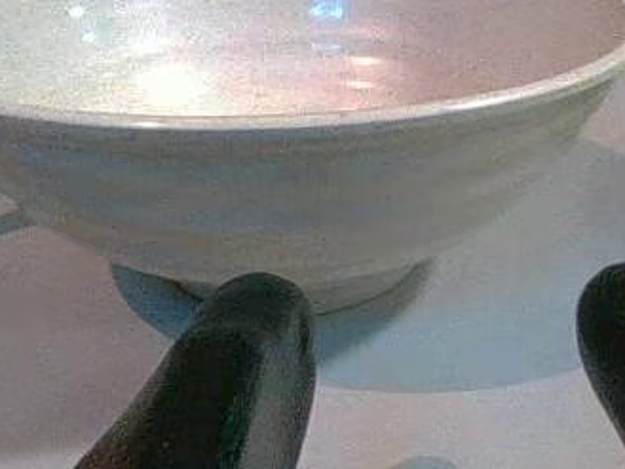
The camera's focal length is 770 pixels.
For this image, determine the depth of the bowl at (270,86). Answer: It's about 24.0 cm away.
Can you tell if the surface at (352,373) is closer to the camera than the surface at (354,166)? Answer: Nope
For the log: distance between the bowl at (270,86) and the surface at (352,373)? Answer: 10.7 cm or so.
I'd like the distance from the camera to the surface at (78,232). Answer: I'd estimate 14.0 cm.
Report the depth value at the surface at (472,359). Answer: It's about 16.8 cm away.
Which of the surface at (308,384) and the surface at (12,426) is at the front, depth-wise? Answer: The surface at (308,384), I think.
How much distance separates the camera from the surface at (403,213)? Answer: It's roughly 12.9 cm from the lens.
